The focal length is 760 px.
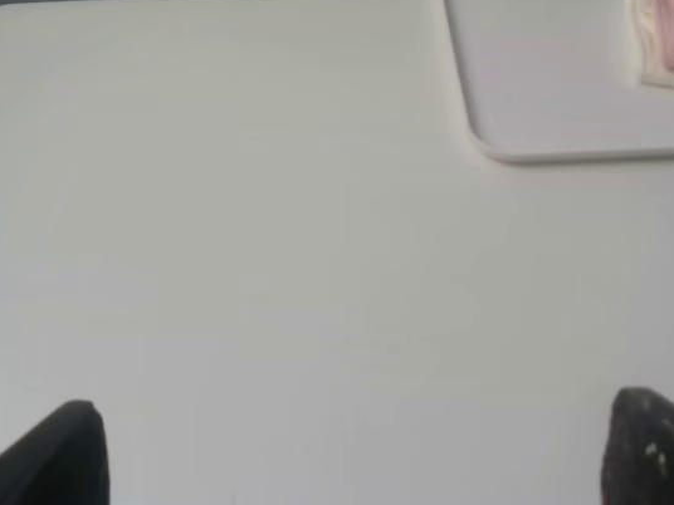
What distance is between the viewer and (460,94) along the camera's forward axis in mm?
604

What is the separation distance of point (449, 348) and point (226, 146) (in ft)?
0.75

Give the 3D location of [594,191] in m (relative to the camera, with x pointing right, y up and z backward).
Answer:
(0.183, 0.044, -0.550)

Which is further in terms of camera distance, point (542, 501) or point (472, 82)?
point (472, 82)

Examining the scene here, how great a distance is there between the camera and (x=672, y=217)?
21.07 inches

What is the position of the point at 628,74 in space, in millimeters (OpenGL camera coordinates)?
(240, 147, -640)

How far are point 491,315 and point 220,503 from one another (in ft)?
0.64

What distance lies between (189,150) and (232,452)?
9.62 inches

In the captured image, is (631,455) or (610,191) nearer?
(631,455)

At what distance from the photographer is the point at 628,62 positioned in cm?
65.0

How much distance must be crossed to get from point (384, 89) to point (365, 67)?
0.106 ft

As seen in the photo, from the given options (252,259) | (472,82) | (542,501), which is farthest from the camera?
(472,82)

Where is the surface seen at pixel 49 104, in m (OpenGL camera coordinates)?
(-0.223, 0.115, -0.590)

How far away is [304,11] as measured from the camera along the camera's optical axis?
2.256 ft

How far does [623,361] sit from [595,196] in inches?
5.39

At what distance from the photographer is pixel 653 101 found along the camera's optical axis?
2.031ft

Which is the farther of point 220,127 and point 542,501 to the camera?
point 220,127

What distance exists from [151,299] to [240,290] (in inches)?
2.17

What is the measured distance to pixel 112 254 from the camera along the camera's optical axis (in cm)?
49.5

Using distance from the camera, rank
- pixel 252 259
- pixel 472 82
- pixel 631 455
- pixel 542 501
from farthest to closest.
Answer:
pixel 472 82 → pixel 252 259 → pixel 542 501 → pixel 631 455

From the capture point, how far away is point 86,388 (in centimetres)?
43.0

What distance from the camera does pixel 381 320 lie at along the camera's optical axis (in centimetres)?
46.9

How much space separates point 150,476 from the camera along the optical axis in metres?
0.40
